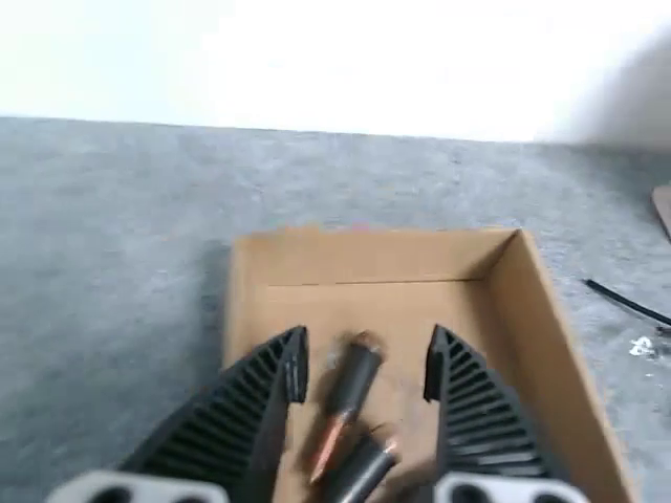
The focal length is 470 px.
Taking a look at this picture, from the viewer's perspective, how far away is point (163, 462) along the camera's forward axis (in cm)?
7.8

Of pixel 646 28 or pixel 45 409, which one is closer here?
pixel 45 409

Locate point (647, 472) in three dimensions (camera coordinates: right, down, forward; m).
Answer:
(0.148, 0.109, 0.232)

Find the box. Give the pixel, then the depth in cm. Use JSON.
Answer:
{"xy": [514, 284], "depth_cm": 25.8}

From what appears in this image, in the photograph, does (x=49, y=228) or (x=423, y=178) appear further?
(x=423, y=178)

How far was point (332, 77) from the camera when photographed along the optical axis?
12.83 inches

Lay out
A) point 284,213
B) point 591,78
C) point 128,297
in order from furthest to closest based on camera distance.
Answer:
point 591,78 → point 284,213 → point 128,297

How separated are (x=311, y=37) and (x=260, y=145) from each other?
0.08 meters

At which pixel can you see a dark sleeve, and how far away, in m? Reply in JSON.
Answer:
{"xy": [350, 386], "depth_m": 0.227}

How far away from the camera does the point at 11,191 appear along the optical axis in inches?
11.62

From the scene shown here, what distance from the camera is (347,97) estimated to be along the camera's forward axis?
1.117 feet

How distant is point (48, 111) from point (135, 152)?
75 millimetres

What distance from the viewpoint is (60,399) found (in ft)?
0.73

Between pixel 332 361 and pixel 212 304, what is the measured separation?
7.4 cm

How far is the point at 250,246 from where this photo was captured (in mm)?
228

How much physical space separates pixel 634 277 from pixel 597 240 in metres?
0.03

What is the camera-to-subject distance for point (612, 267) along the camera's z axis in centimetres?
31.1

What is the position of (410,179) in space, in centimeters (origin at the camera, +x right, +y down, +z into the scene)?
(4.5, -5.2, 34.1)

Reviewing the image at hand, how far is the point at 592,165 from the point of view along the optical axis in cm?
37.4
